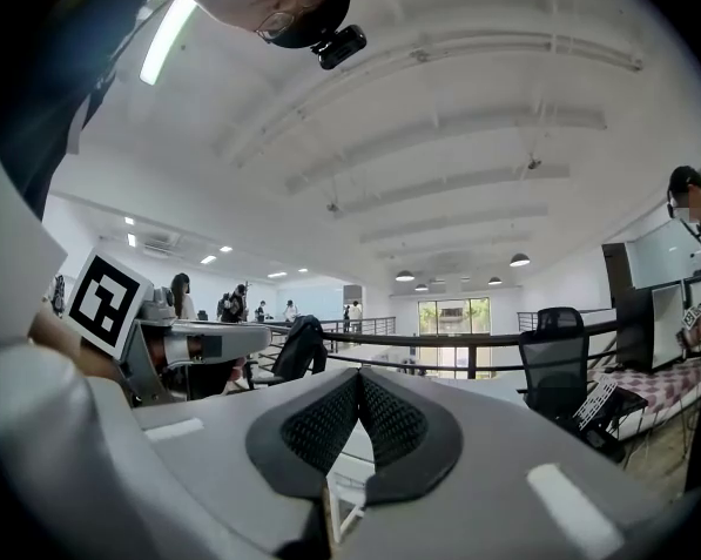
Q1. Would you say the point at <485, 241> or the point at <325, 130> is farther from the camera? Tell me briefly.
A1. The more distant is the point at <485, 241>.

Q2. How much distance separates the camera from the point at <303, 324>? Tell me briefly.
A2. 1.47 meters, roughly.

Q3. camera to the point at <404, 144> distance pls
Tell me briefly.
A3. Maybe 2.05 meters.

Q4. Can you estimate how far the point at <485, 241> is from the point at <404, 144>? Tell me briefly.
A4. They're about 3.54 meters apart.

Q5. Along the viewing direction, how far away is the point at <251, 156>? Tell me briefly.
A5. It's about 2.02 meters away.

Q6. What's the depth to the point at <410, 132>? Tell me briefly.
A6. It's 1.87 meters away.

